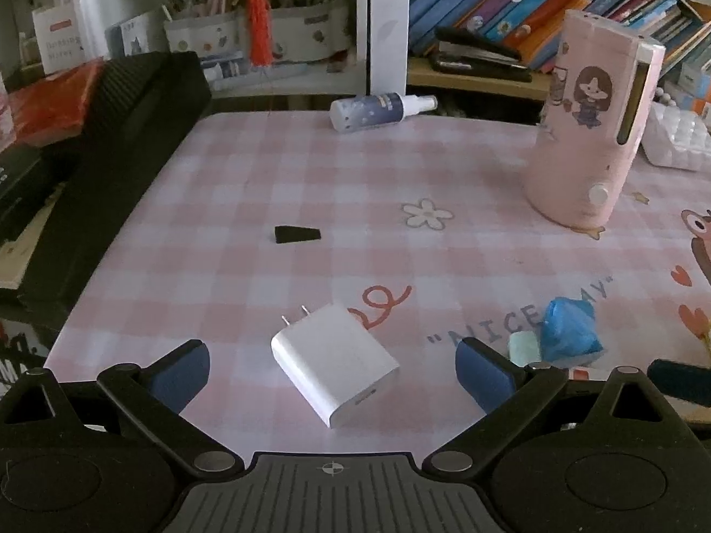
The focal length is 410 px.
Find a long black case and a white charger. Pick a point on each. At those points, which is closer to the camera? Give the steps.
Long black case: at (117, 175), depth ≈ 30.7 cm
White charger: at (336, 373), depth ≈ 18.3 cm
Depths: 18.3 < 30.7
Answer: white charger
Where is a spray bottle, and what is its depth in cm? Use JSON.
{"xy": [379, 113], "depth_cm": 39.8}
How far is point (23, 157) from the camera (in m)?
0.283
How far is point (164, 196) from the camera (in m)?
0.333
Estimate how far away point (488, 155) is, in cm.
37.5
